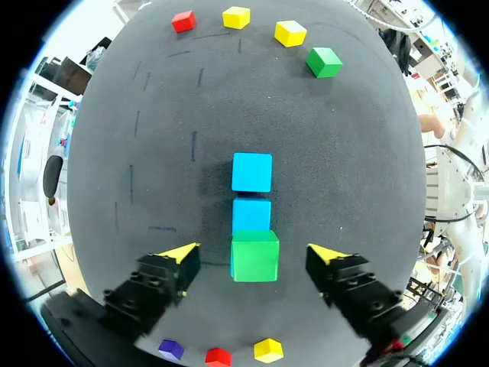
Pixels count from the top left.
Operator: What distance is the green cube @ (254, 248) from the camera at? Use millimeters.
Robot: 96 mm
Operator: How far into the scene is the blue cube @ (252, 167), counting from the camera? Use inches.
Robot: 5 in
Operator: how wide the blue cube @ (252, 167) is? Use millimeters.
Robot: 30 mm
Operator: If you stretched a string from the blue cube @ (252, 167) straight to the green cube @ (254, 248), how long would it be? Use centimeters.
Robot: 6 cm
